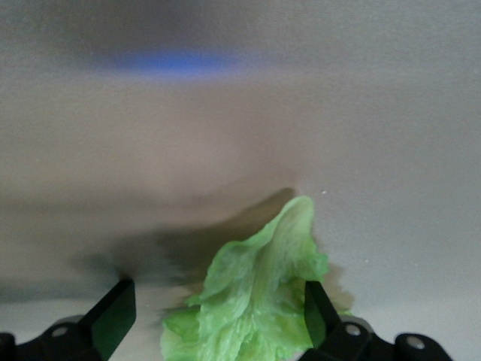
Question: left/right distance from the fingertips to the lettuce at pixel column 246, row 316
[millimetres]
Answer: Right 13 millimetres

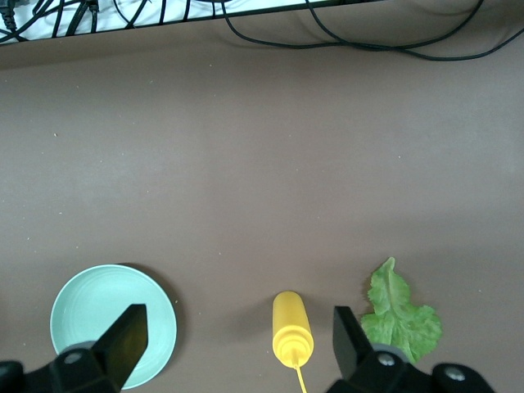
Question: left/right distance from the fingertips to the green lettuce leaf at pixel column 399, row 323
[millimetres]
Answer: Right 221 millimetres

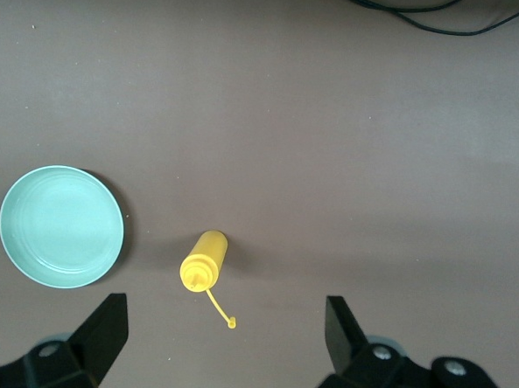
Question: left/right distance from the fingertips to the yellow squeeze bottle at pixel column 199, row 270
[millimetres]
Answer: Left 49 millimetres

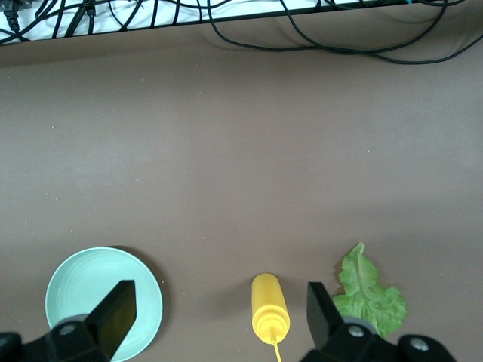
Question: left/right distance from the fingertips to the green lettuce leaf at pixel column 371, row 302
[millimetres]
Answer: Right 228 millimetres

